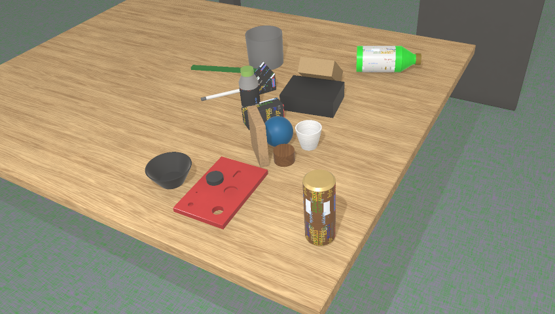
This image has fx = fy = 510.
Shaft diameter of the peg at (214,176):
0.035 metres
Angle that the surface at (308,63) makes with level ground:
48°
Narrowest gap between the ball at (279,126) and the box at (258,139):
0.005 metres
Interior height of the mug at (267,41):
0.084 metres
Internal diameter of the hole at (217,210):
0.022 metres
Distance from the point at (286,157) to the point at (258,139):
0.073 metres
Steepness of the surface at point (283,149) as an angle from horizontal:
0°
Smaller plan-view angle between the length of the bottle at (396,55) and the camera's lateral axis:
8°
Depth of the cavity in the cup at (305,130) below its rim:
0.045 metres
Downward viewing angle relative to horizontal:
38°
